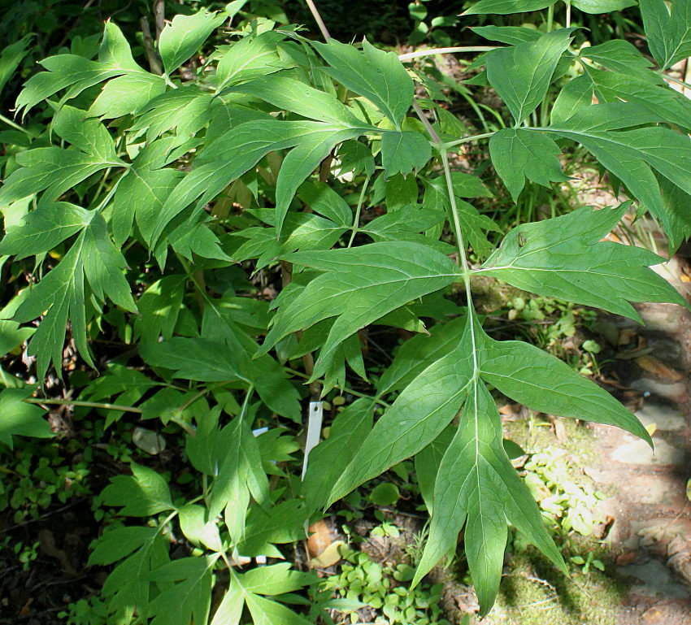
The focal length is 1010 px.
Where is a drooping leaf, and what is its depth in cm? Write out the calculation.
Position in the image: (481, 501)
Edges: (475, 379), (486, 613)
Apparent size = √((486 − 475)² + (613 − 379)²) = 234 px
Real size ≈ 17.2 cm
Distance from the camera = focal length × real size ÷ apparent size = 1010 × 17.2 ÷ 234 = 74.2 cm
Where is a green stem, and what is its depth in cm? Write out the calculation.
Position in the image: (457, 229)
Edges: (413, 100), (476, 378)
Apparent size = √((476 − 413)² + (378 − 100)²) = 285 px
Real size ≈ 23.0 cm
Distance from the camera = focal length × real size ÷ apparent size = 1010 × 23.0 ÷ 285 = 81.5 cm
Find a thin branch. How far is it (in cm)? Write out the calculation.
Position in the image: (82, 404)
Edges: (24, 399), (142, 410)
Apparent size = √((142 − 24)² + (410 − 399)²) = 119 px
Real size ≈ 13.2 cm
Distance from the camera = focal length × real size ÷ apparent size = 1010 × 13.2 ÷ 119 = 112.0 cm
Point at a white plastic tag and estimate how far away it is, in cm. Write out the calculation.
Position in the image: (312, 431)
Edges: (303, 479), (318, 401)
Apparent size = √((318 − 303)² + (479 − 401)²) = 79 px
Real size ≈ 8.3 cm
Distance from the camera = focal length × real size ÷ apparent size = 1010 × 8.3 ÷ 79 = 106.1 cm
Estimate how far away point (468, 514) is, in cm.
73.8
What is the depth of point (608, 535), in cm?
130.8
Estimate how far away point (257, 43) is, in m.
0.91
